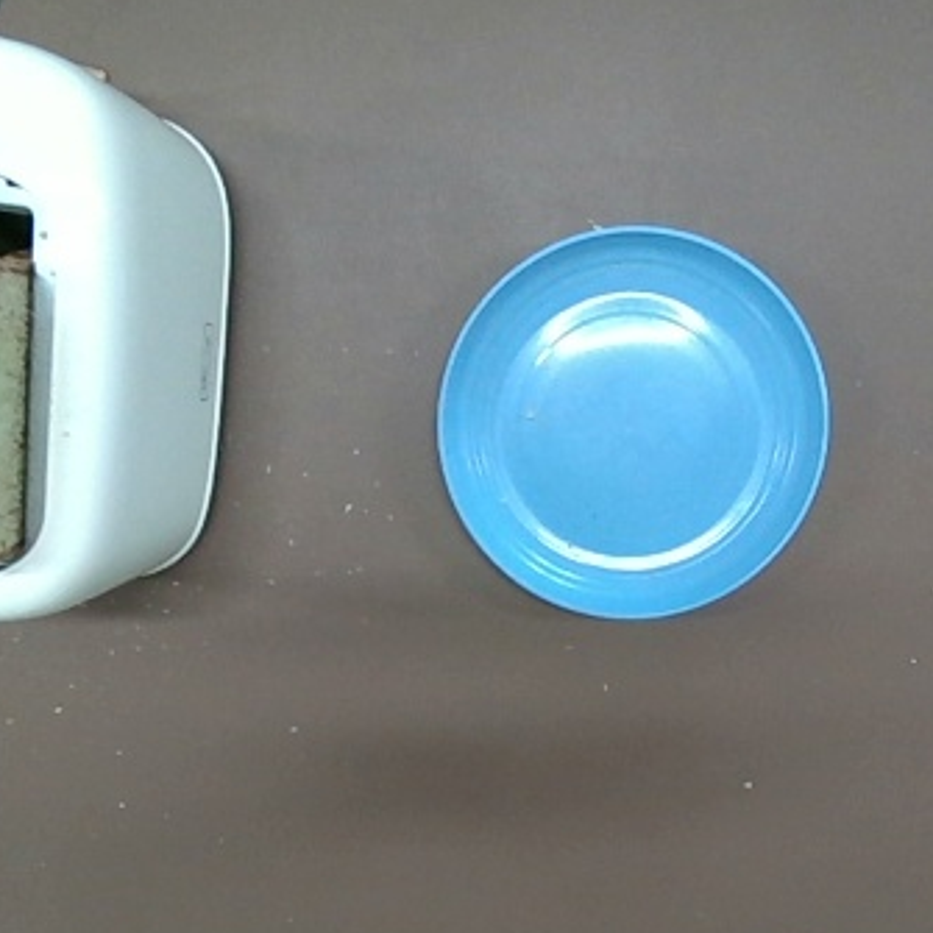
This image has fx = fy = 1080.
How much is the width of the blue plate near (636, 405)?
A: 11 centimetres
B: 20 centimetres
B
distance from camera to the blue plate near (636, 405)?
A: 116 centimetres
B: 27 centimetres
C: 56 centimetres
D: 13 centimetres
C
